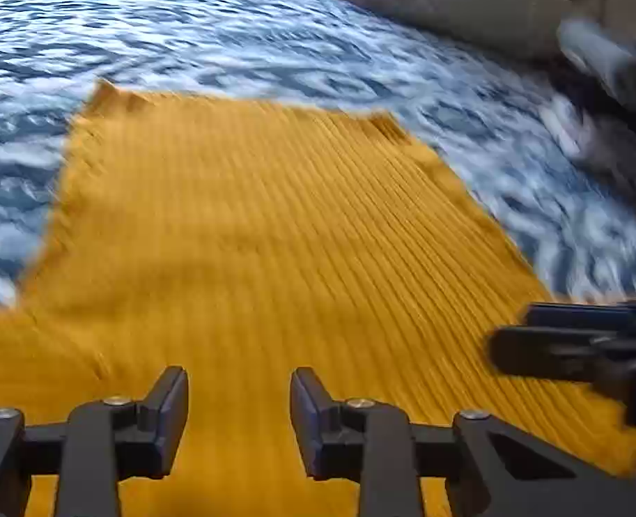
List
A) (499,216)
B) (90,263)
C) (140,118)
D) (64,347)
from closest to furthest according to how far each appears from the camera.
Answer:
(64,347) < (90,263) < (140,118) < (499,216)

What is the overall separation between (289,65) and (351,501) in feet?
1.557

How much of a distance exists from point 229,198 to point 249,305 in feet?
0.298

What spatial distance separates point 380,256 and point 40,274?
18.6 centimetres

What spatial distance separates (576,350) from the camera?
0.157 m

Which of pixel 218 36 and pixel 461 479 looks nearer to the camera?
pixel 461 479

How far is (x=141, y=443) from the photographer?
8.8 cm

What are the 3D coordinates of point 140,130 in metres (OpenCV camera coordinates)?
(-0.126, -0.093, 0.350)

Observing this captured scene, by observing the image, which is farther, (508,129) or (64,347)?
(508,129)

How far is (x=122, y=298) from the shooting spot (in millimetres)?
221

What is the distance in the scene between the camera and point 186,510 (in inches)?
6.19

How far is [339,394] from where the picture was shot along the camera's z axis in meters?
0.218

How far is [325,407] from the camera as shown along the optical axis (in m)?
0.106

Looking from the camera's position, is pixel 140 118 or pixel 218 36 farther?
pixel 218 36

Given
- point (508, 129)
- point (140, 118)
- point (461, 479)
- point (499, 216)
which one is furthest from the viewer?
point (508, 129)

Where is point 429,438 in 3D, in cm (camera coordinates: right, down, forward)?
(2.2, 3.4, 9.4)

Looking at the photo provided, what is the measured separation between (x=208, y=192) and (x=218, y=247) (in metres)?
0.054

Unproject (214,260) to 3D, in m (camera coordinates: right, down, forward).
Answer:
(-0.052, 0.001, 0.258)

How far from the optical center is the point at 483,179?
45.5 centimetres

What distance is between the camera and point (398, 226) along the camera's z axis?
33.1 centimetres

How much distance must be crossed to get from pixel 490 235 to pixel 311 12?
2.103 feet

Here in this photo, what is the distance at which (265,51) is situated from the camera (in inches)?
22.89

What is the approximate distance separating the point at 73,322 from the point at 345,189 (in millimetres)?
205
